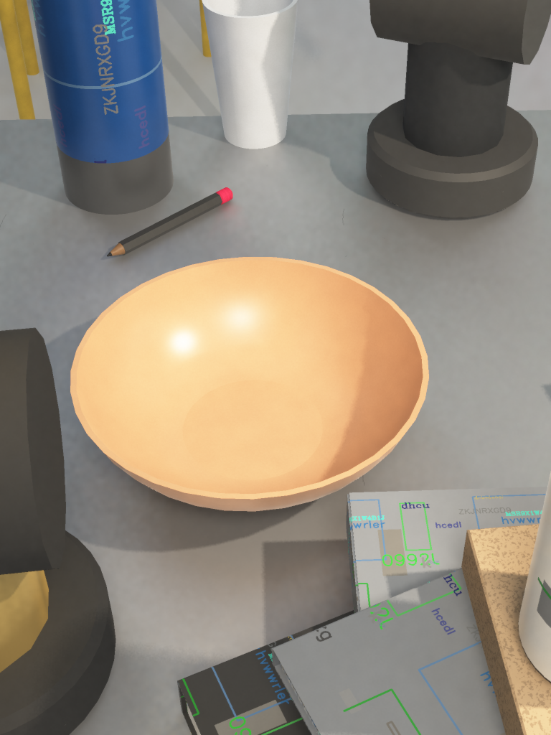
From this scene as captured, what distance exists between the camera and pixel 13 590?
42.3 cm

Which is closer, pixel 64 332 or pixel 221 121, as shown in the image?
pixel 64 332

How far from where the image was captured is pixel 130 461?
21.23 inches

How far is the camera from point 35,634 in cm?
45.1

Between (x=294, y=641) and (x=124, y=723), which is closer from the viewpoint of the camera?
(x=294, y=641)

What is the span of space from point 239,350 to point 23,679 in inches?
9.44

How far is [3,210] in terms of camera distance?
0.748 metres

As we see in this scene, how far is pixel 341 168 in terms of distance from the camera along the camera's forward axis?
30.64 inches

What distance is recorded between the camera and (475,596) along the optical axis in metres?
0.424

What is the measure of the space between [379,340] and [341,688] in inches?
9.05

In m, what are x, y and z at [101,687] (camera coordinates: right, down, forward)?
(-0.074, 0.136, 0.467)

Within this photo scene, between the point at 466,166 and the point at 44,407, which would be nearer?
the point at 44,407

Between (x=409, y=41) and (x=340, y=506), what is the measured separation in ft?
1.015

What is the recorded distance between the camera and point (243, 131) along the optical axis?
0.790 meters

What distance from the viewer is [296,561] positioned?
523mm

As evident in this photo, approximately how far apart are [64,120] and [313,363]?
0.779 ft

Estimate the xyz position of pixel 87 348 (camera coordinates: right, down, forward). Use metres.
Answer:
(-0.097, -0.010, 0.568)

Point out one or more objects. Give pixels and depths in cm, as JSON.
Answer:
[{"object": "bowl", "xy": [250, 382], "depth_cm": 61.0}, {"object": "cup", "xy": [252, 67], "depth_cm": 75.0}]
